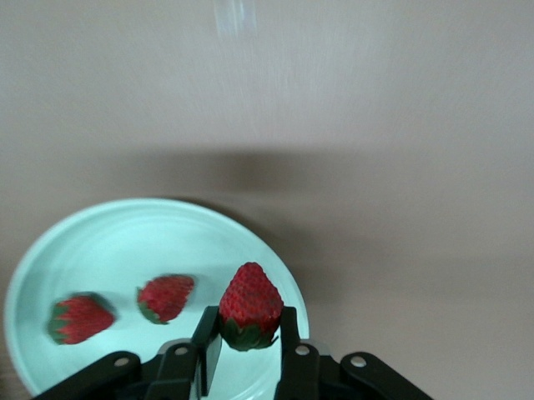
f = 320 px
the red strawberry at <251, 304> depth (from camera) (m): 0.144
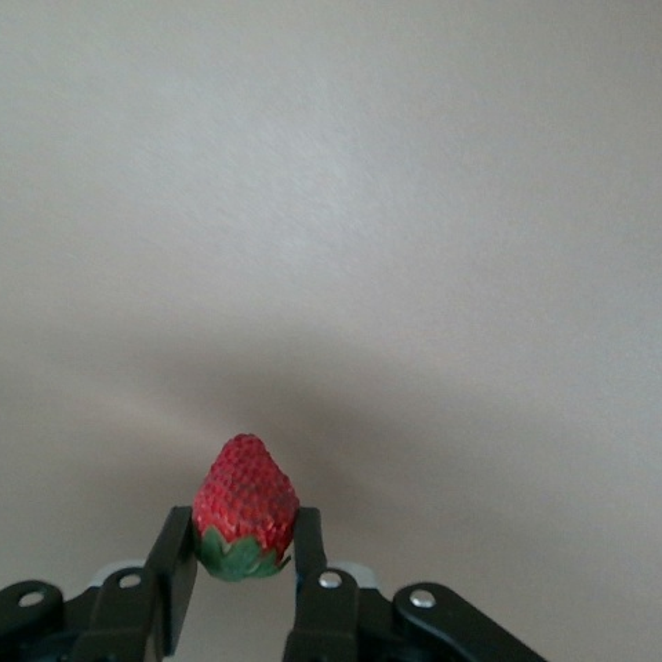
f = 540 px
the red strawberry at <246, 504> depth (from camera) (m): 0.145
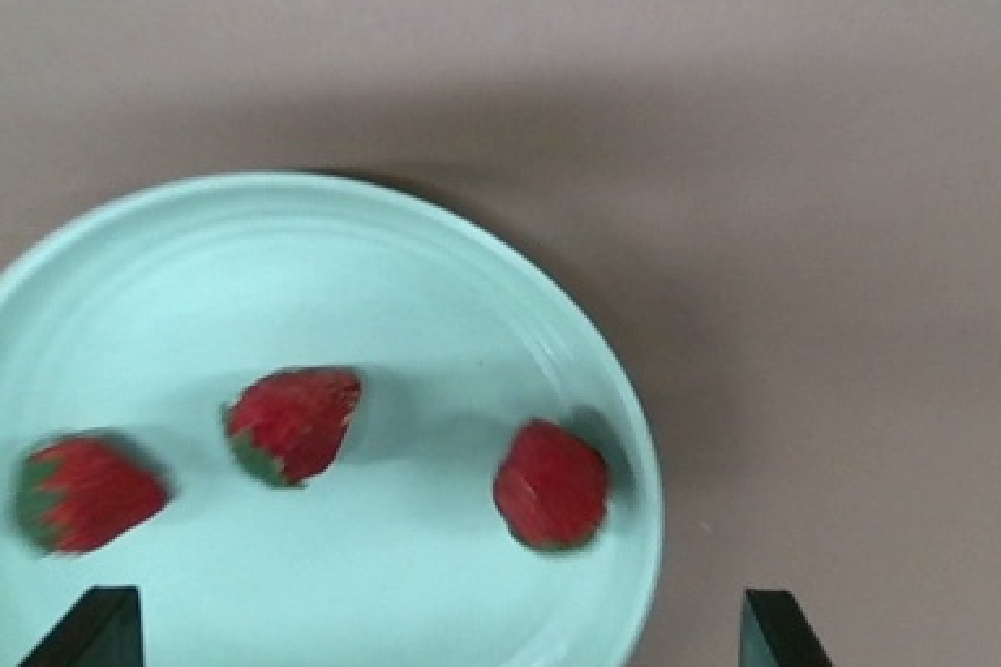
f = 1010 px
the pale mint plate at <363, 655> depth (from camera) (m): 0.302
